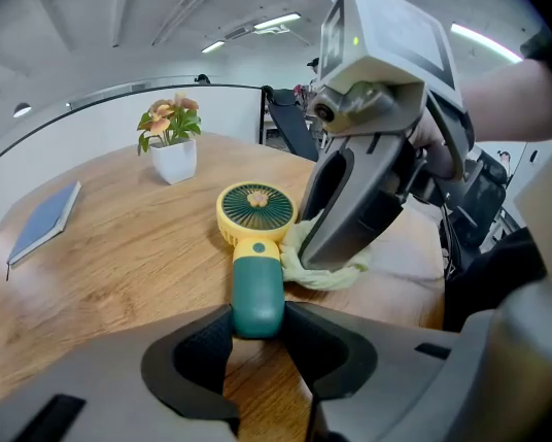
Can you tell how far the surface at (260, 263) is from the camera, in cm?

10.5

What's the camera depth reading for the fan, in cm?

12.6

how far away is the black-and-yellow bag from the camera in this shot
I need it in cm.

No black-and-yellow bag visible.

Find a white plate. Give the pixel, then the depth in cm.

White plate not visible.

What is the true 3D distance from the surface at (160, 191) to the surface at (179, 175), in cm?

4.3

